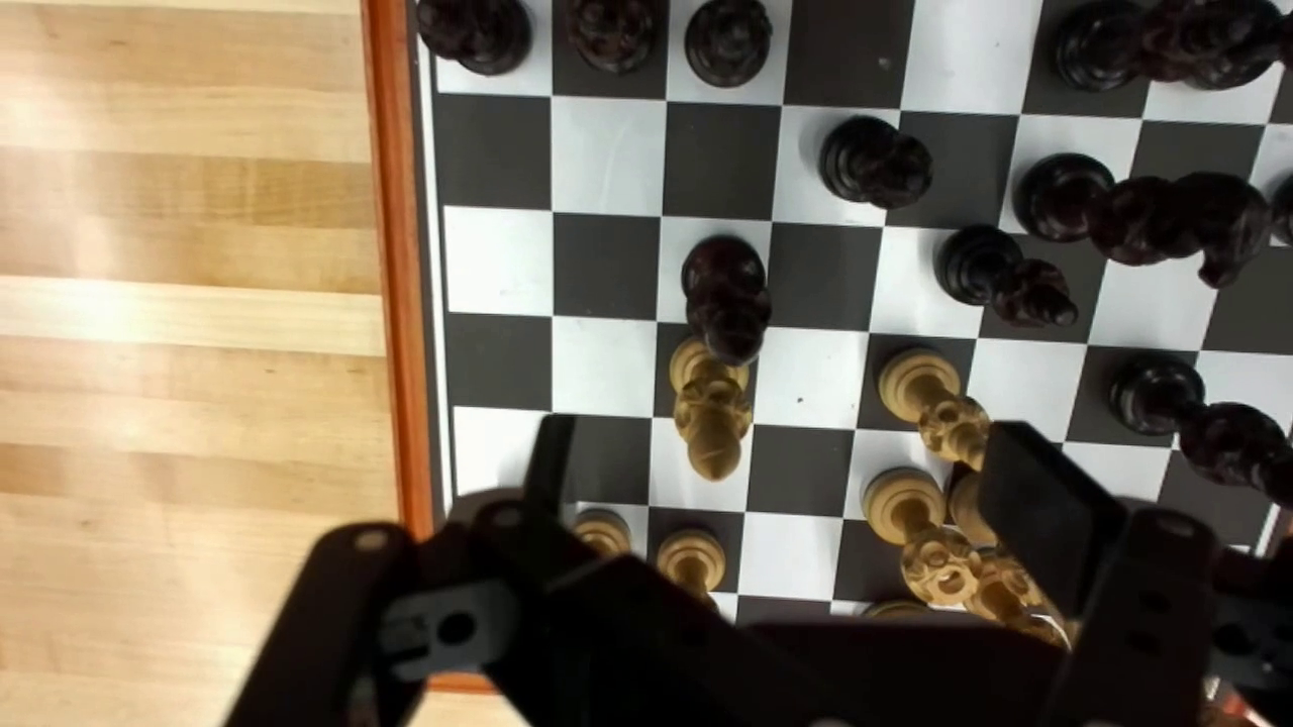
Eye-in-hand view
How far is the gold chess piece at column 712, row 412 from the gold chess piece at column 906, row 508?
It's about 10.7 centimetres.
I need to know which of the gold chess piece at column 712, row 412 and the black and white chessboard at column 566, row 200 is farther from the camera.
Farther: the black and white chessboard
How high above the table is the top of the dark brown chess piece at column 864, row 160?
It reaches 7.0 centimetres.
